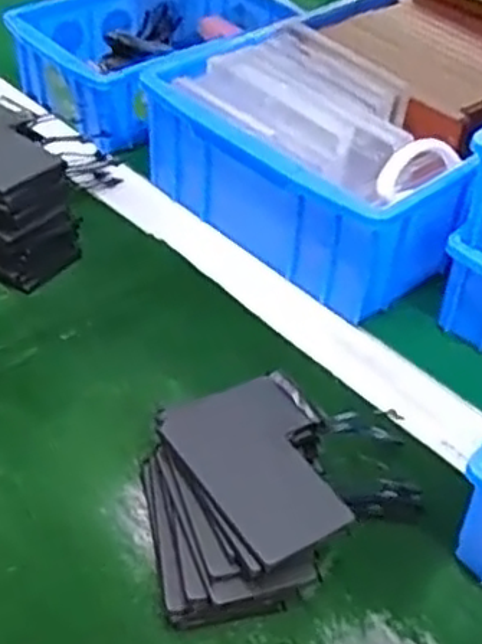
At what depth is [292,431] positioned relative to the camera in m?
0.39

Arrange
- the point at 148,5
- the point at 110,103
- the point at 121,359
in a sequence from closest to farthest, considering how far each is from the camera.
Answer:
the point at 121,359 → the point at 110,103 → the point at 148,5

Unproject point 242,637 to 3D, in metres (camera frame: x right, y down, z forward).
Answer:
(0.001, 0.134, 0.361)

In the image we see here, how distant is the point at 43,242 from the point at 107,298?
0.161 feet

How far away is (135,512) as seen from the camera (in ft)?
1.31

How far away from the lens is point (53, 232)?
0.51 m

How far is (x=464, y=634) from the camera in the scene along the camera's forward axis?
1.217ft

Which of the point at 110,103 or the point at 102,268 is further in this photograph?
the point at 110,103

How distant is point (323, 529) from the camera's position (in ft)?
1.14

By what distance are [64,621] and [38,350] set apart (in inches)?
6.60

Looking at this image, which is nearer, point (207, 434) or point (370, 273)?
point (207, 434)

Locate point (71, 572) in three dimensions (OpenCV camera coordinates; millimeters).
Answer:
(-75, 110, 373)

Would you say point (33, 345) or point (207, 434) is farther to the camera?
point (33, 345)

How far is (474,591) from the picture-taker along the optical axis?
390mm

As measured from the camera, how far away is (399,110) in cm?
56.1

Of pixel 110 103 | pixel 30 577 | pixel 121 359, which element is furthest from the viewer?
pixel 110 103

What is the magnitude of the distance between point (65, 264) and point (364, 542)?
249 mm

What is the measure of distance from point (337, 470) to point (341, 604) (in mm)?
62

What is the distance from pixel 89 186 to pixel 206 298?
0.14 metres

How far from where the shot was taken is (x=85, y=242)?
548 mm

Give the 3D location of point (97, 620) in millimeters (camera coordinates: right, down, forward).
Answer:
(-61, 126, 358)

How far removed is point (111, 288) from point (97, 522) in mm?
166

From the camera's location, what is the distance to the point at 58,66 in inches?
24.79
